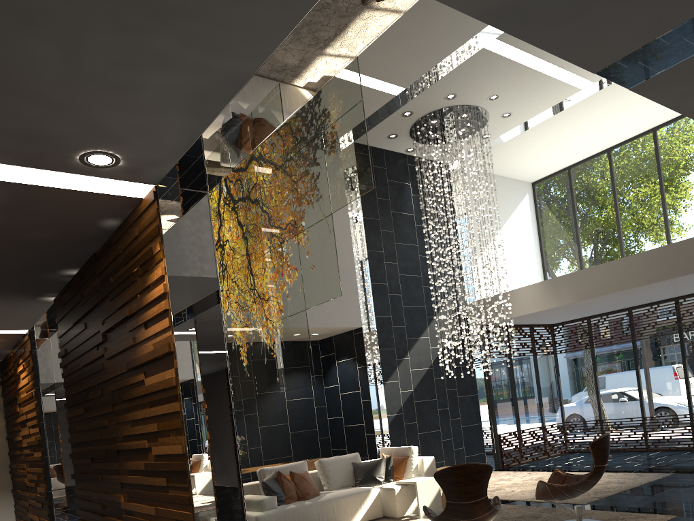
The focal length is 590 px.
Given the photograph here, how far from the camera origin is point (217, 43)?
235cm

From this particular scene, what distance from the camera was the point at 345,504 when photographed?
674 centimetres

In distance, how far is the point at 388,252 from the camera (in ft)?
34.3

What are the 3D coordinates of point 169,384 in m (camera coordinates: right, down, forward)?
(-0.99, 0.67, 3.18)

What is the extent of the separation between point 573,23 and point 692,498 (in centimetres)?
595

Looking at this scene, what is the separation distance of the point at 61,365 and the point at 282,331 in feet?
7.35

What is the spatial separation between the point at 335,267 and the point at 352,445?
20.8ft

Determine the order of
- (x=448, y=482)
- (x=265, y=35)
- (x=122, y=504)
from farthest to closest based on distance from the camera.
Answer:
(x=448, y=482) → (x=122, y=504) → (x=265, y=35)

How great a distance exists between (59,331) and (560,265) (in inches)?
407

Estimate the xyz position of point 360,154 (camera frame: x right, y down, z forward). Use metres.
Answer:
(0.08, -0.65, 3.99)

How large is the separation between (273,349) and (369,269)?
5444mm

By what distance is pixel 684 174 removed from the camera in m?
11.1

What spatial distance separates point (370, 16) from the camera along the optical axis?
2.32 meters

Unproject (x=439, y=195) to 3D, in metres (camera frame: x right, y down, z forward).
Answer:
(1.58, -1.07, 10.55)

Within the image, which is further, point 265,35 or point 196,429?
point 196,429

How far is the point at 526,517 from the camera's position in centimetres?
617

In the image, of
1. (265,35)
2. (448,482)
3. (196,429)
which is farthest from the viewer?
(448,482)

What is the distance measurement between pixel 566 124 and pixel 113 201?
9.27 meters

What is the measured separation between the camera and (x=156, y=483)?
3.37 m

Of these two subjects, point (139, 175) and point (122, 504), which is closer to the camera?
point (139, 175)

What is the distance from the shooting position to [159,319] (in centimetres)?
337

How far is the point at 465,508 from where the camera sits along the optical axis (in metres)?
4.34

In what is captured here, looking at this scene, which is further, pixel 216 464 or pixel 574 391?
pixel 574 391
